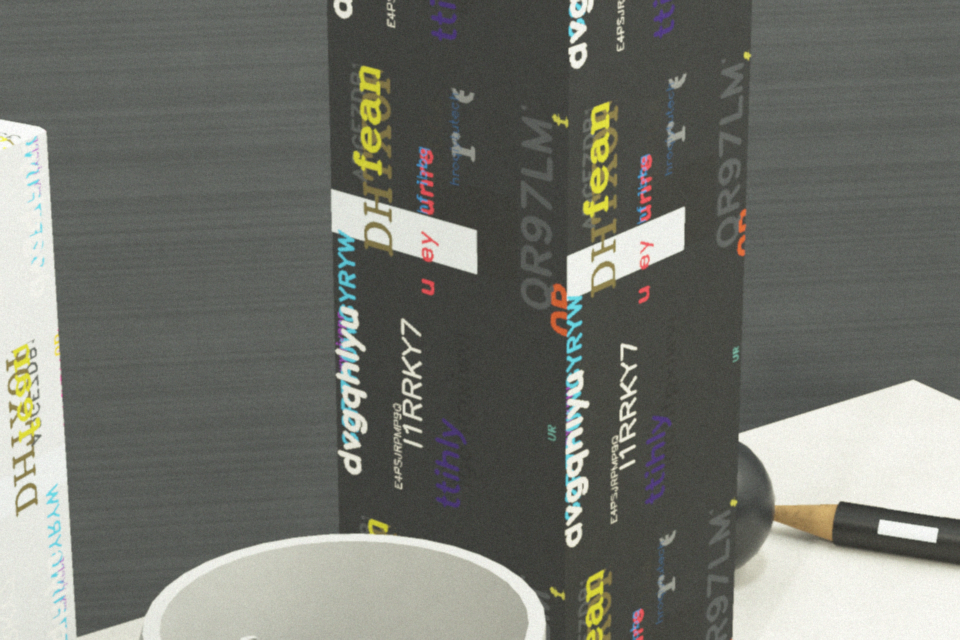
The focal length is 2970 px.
**Question:** Ranking pixel x=312, y=330 and pixel x=396, y=103 by distance from the camera, which comes out farther?
A. pixel x=396, y=103 B. pixel x=312, y=330
**Answer:** B

**Question:** Ranking pixel x=219, y=131 and pixel x=463, y=425 by distance from the camera, which comes out farther?
A. pixel x=463, y=425 B. pixel x=219, y=131
**Answer:** B

**Question:** Quick one: depth of pixel x=567, y=73?
A. 14.6 cm B. 23.8 cm C. 38.8 cm D. 63.3 cm
**Answer:** D

**Question:** Work out how far pixel x=653, y=93 is from the camera's viewpoint.
A. 172.4 cm B. 279.0 cm C. 65.8 cm D. 106.5 cm
**Answer:** C

**Question:** How far is pixel x=697, y=581 from me, looking through this camera?
A. 72.0 cm B. 289.7 cm C. 182.2 cm D. 114.6 cm
**Answer:** A

**Question:** Judging from the image, how far is pixel x=697, y=581 from pixel x=567, y=73?
A. 14.9 cm B. 31.5 cm
**Answer:** A

